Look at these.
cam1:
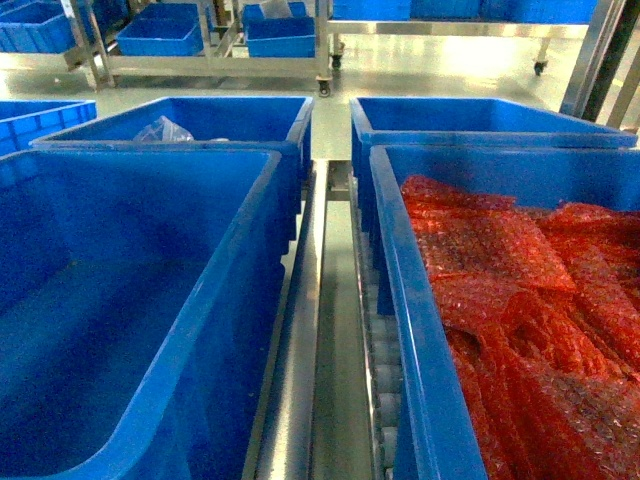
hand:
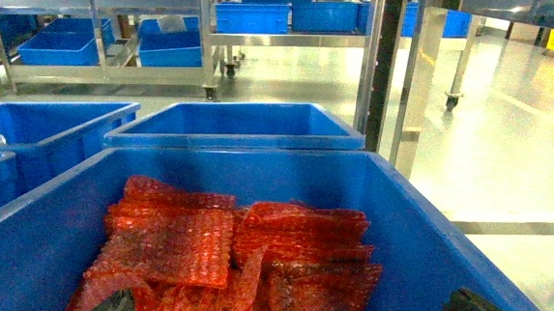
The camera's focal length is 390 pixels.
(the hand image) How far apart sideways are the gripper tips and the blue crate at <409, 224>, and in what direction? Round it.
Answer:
Right by 12 cm
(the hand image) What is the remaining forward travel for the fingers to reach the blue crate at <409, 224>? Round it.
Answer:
21 cm
